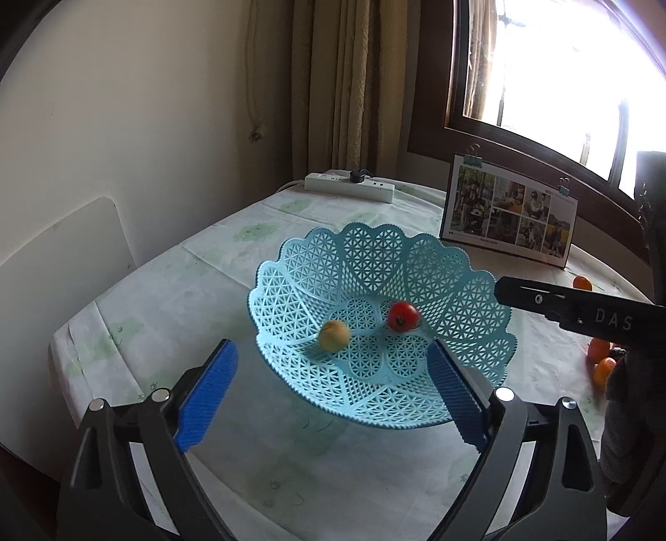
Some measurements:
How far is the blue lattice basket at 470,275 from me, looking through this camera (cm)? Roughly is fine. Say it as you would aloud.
Twenty-three centimetres.
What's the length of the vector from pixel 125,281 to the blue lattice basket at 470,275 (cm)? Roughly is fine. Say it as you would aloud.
Forty-one centimetres.
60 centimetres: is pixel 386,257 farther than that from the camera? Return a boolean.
False
